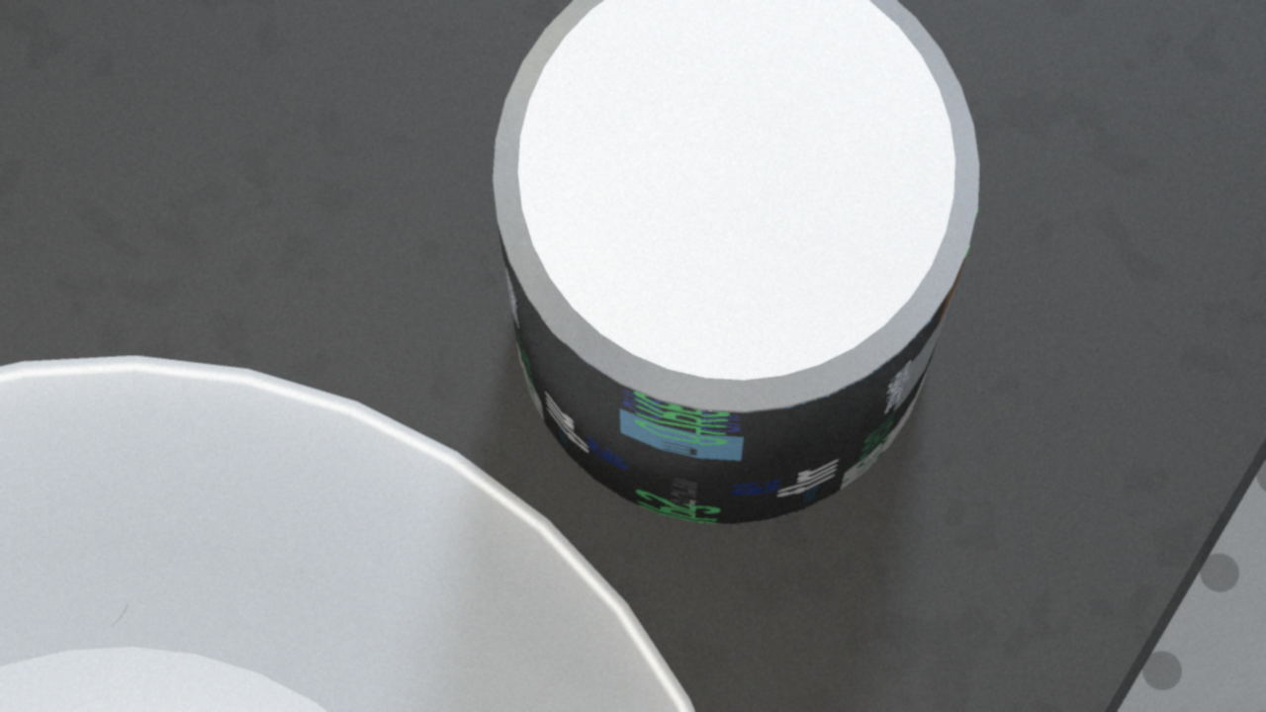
nearer the camera, the can at pixel (732, 241) or the surface at (1096, 655): The can at pixel (732, 241).
distance from camera to the surface at (821, 151): 22.7 in.
the can at pixel (732, 241) → the surface at (1096, 655) length: 5.4 in.
direct distance the surface at (417, 616)–the surface at (821, 151): 5.1 in.
the surface at (748, 514) observed depth: 26.1 in.
measured depth of the surface at (901, 26): 22.9 in.
the surface at (417, 616) observed depth: 26.0 in.
true distance the surface at (748, 514) to the surface at (901, 26): 4.5 in.
